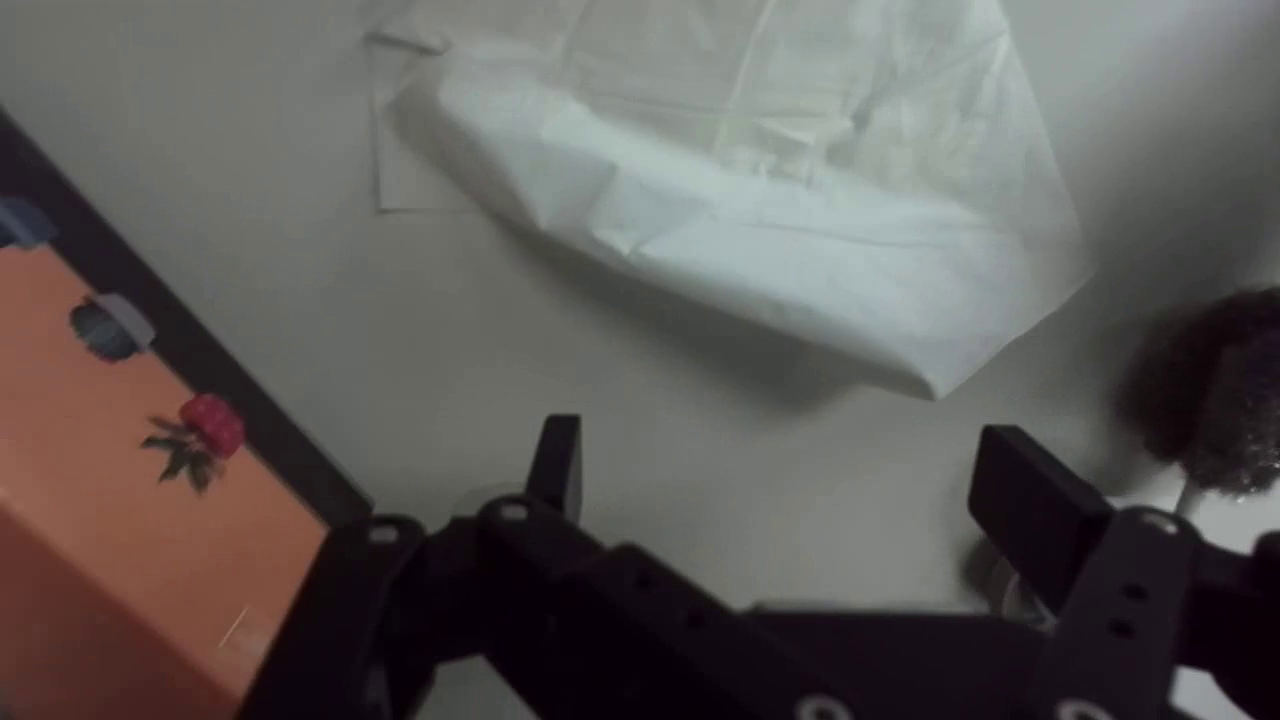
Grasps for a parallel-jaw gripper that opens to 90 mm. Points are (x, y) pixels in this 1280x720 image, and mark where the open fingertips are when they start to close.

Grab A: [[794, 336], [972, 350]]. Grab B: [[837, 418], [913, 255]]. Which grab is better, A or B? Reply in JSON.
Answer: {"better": "B", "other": "slips"}

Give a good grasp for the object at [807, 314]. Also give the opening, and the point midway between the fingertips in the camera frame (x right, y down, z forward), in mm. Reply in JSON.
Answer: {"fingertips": [[695, 349], [746, 166]], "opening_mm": 72, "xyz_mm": [29, -39, 278]}

